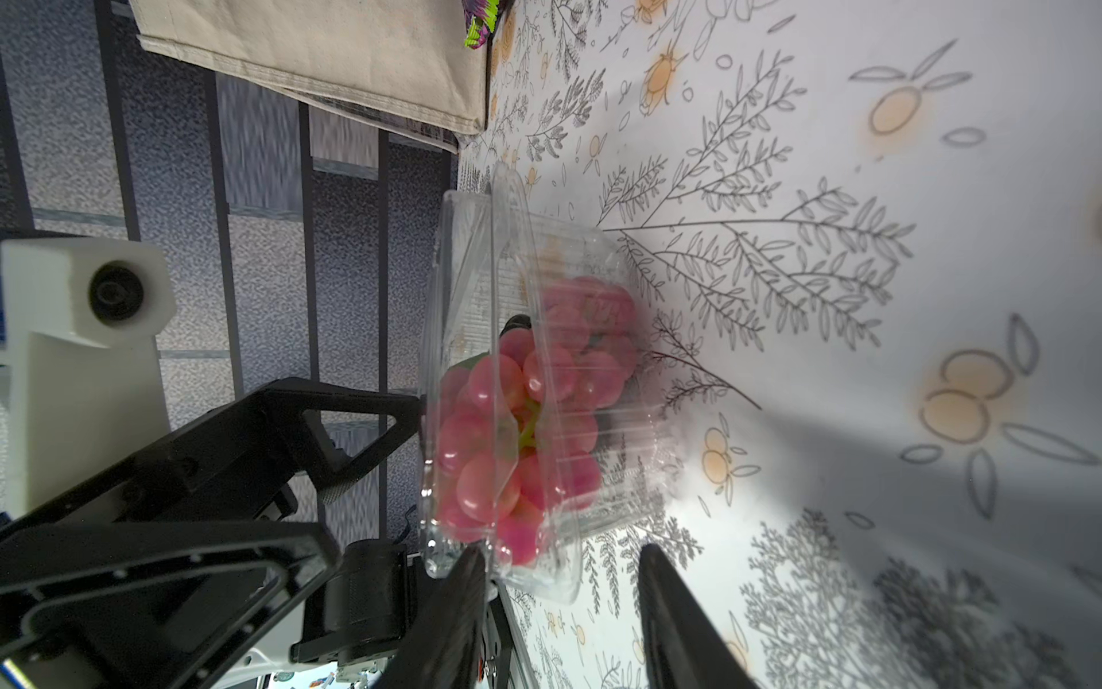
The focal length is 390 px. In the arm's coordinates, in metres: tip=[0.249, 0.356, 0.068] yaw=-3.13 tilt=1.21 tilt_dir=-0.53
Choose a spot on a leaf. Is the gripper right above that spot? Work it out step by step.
Leaf: at (981, 475)
Where the gripper would land: (729, 529)
Offset right in the picture ≈ 0.055 m
Offset up in the picture ≈ 0.028 m
Picture right, in the arm's axes = (cos(yaw), sin(yaw)) = (cos(-3.13), sin(-3.13)) = (-1.000, -0.012)
Picture up, in the arm's axes = (-sin(yaw), cos(yaw)) = (0.012, -1.000)
Move = offset right * picture right + offset up * picture up = 0.055 * (-1.000, -0.012) + 0.028 * (0.012, -1.000) = (-0.055, -0.029) m
Target = tip + move = (0.249, 0.356) + (-0.055, -0.029) = (0.194, 0.327) m
Distance to move = sqrt((-0.055)^2 + (-0.029)^2) = 0.062 m
Lined up (within 0.02 m)? 0.062 >= 0.02, so no
